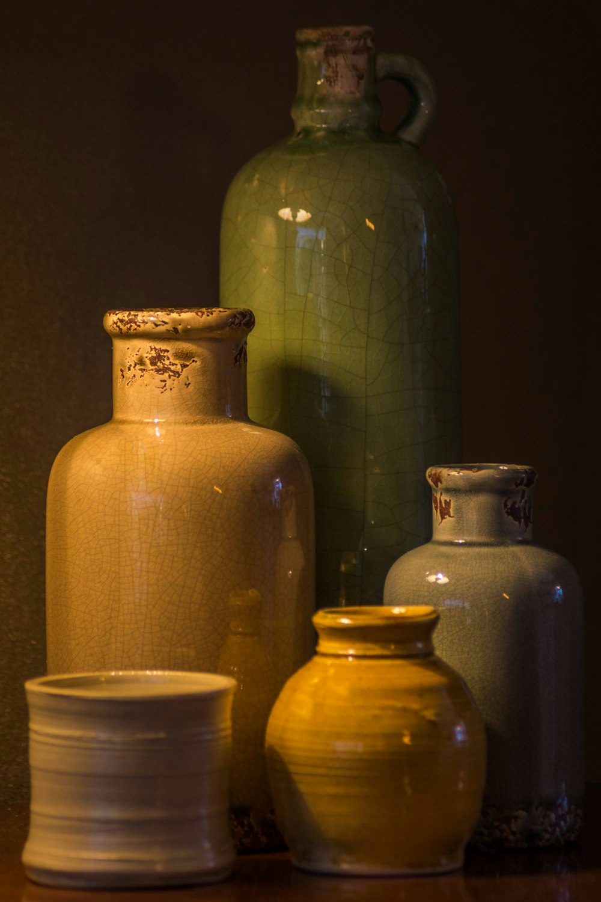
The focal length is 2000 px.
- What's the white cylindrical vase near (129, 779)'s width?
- about 9.8 cm
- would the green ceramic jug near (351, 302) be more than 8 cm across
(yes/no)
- yes
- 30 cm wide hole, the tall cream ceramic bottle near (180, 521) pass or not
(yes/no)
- yes
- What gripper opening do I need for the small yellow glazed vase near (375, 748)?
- about 9.8 cm
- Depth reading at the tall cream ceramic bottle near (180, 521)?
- about 96.2 cm
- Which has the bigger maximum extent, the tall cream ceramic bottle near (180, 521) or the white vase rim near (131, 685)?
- the tall cream ceramic bottle
